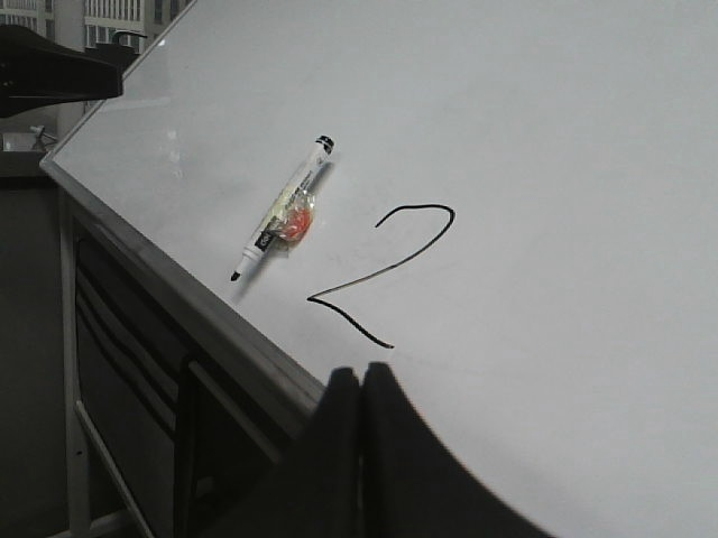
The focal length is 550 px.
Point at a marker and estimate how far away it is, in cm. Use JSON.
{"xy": [260, 241], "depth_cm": 41.8}
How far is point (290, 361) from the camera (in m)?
0.369
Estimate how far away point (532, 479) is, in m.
0.259
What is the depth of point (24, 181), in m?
0.856
